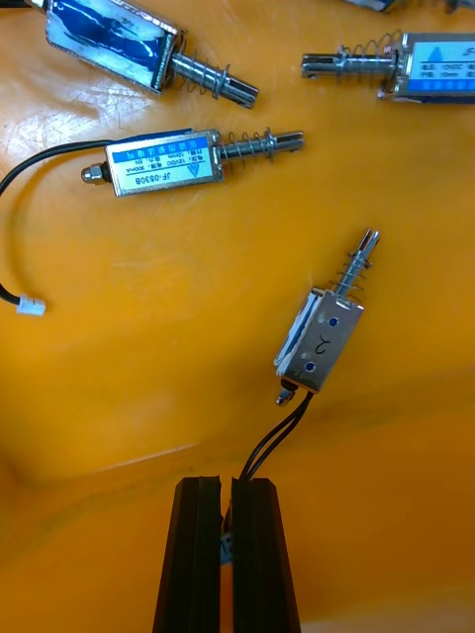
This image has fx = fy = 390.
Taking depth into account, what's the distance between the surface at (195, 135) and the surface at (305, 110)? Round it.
3 centimetres
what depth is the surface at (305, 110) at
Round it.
About 11 centimetres from the camera.
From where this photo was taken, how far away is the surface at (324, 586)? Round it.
I'd estimate 9 centimetres.
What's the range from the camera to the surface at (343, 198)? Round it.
Somewhere near 12 centimetres.
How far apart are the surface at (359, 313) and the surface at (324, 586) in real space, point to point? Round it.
I'd say 7 centimetres.
